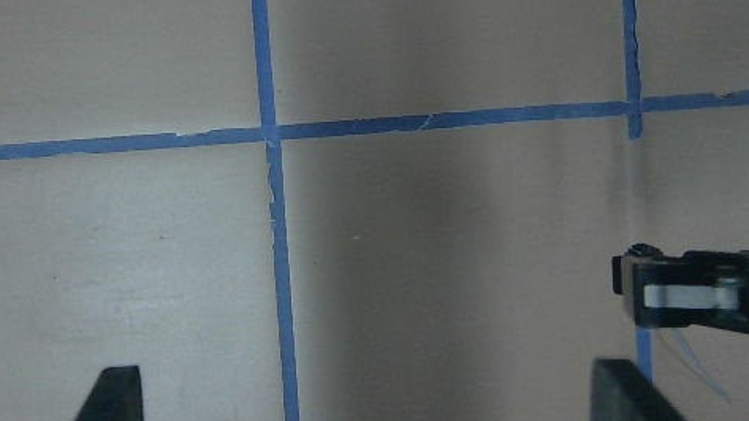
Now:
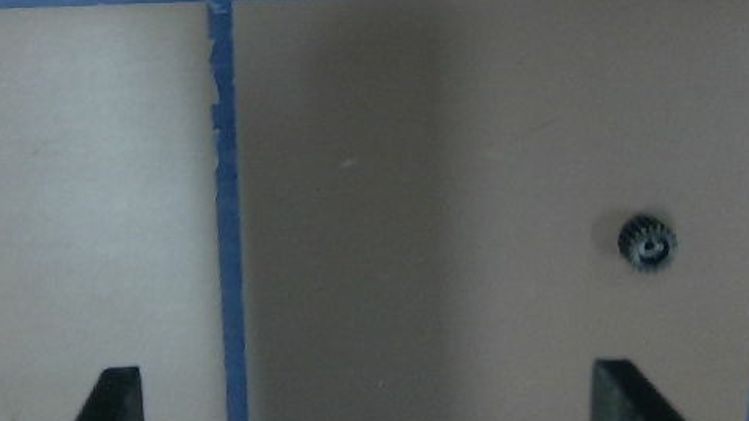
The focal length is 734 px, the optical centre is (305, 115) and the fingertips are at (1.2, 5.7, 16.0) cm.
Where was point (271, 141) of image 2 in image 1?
[308, 226]
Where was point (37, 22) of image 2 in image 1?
[161, 158]
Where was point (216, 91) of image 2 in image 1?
[271, 195]
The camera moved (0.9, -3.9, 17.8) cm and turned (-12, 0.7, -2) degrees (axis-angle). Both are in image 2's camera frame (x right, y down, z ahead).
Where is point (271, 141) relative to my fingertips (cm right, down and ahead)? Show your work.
Same point in image 1: (308, 226)
Lens distortion: small
Corrected for the turn = (308, 226) rotated by (12, -0.7, 2) degrees = (298, 71)
Disparity in y = 71 - 141 = -70 px
Pixels from centre = 71 - 115 = -44 px
Depth = (focal length · move down - pixels from centre · move ahead) / disparity = (734 · (-3.9) - (-44) · 17.8) / (-70) = (-2862.6 - (-783.2)) / (-70) = -2079.4 / (-70) = 29.7 cm
Right of the camera = (x - centre x) · depth / focal length = (271 - 305) · 29.7 / 734 = -1.4 cm
Down from the camera = (y - centre y) · depth / focal length = (141 - 115) · 29.7 / 734 = 1.1 cm
Offset = (right, down, depth) - fingertips = (-1.4, 1.1, 29.7) - (1.2, 5.7, 16.0) = (-2.6, -4.6, 13.7) cm
Would closing now pinch that exact spot? no
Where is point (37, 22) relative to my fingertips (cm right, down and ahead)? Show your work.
Same point in image 1: (161, 158)
Lens distortion: small
Corrected for the turn = (161, 158) rotated by (12, -0.7, 2) degrees = (151, -2)
Disparity in x = 151 - 37 = 114 px
Pixels from centre = 151 - 305 = -154 px
Depth = (focal length · move right - pixels from centre · move ahead) / disparity = (734 · 0.9 - (-154) · 17.8) / 114 = (660.6 - (-2741.2)) / 114 = 3401.8 / 114 = 29.8 cm
Right of the camera = (x - centre x) · depth / focal length = (37 - 305) · 29.8 / 734 = -10.9 cm
Down from the camera = (y - centre y) · depth / focal length = (22 - 115) · 29.8 / 734 = -3.8 cm
Offset = (right, down, depth) - fingertips = (-10.9, -3.8, 29.8) - (1.2, 5.7, 16.0) = (-12.1, -9.5, 13.8) cm
Would closing now pinch that exact spot? no
